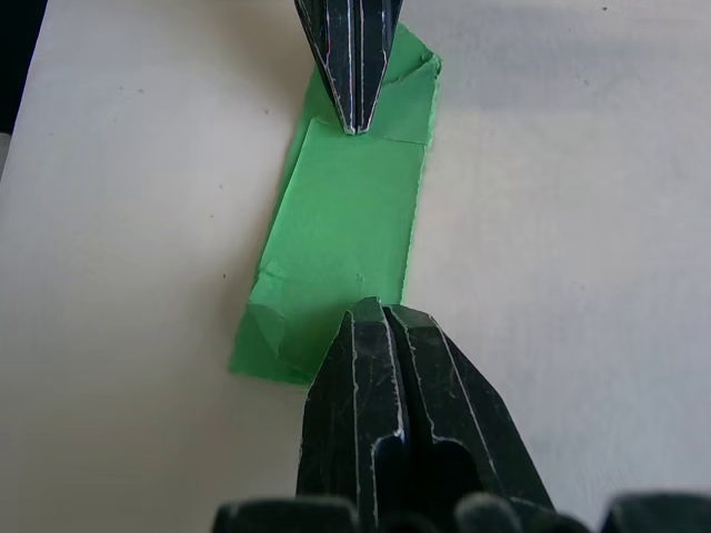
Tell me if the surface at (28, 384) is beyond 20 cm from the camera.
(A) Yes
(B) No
B
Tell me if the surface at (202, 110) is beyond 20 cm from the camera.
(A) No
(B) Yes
A
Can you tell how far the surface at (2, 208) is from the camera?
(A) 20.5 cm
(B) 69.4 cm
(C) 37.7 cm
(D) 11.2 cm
D
